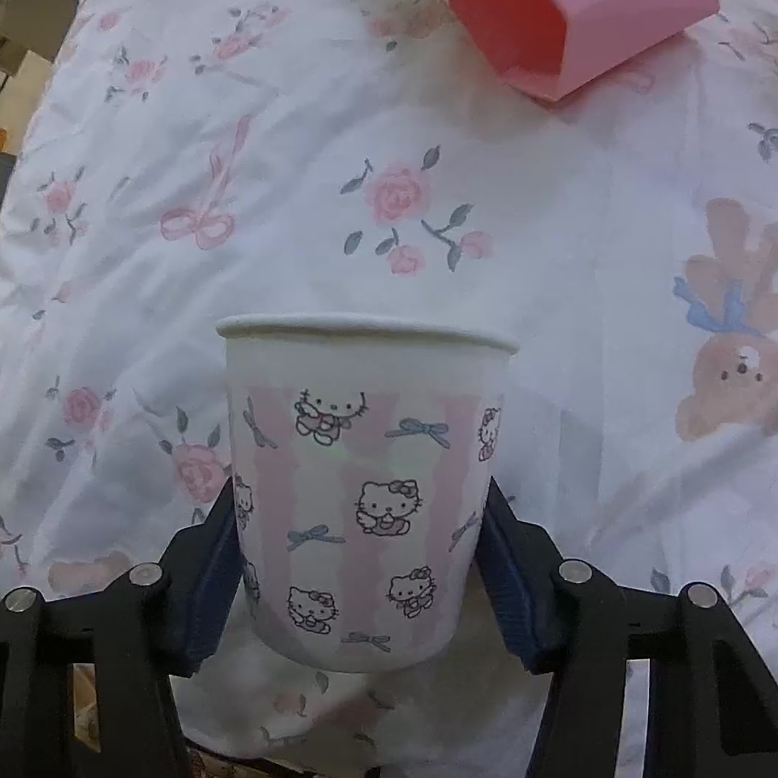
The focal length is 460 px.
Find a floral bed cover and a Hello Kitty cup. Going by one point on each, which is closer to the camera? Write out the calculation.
Floral bed cover: at (728, 287), depth ≈ 10.2 cm
Hello Kitty cup: at (363, 427), depth ≈ 7.6 cm
Comparison: 7.6 < 10.2
Closer to the camera: Hello Kitty cup
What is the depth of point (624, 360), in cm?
11.3
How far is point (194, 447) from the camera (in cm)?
15.5
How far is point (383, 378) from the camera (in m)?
0.074
